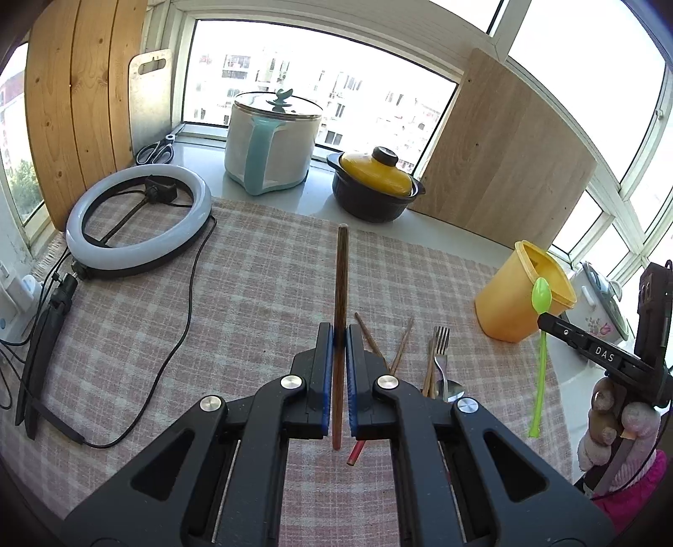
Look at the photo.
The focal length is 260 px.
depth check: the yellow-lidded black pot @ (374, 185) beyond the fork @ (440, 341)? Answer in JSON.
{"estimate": true}
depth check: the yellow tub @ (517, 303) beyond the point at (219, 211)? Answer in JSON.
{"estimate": false}
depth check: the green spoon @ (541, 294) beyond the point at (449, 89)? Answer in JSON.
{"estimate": false}
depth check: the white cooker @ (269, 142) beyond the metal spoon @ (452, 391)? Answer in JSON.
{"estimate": true}
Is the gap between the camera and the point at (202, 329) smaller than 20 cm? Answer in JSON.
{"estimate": false}
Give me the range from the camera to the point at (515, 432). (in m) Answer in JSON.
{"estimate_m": 0.255}
